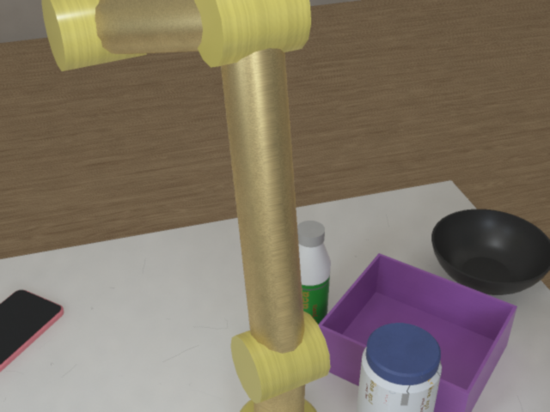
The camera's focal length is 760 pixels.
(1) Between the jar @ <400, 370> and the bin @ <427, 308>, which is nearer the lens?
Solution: The jar
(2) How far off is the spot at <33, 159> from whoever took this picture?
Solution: 2.780 m
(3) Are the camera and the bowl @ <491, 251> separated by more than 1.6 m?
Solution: No
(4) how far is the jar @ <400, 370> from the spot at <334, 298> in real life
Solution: 0.266 m
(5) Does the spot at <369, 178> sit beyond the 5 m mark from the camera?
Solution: No
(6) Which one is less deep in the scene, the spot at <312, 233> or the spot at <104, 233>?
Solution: The spot at <312, 233>
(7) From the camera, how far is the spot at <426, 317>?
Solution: 0.892 m
